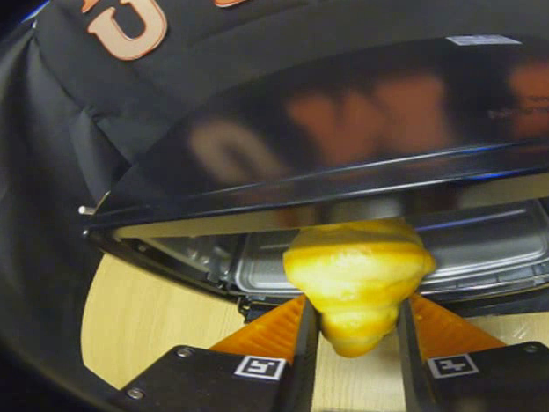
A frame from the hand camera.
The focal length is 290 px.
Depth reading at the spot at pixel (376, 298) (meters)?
0.118 meters
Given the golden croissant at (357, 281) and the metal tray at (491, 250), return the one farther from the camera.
the metal tray
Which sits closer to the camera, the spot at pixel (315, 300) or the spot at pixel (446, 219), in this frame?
the spot at pixel (315, 300)
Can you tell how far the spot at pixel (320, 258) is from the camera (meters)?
0.128 meters
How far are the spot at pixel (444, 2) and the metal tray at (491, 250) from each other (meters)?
0.578 meters
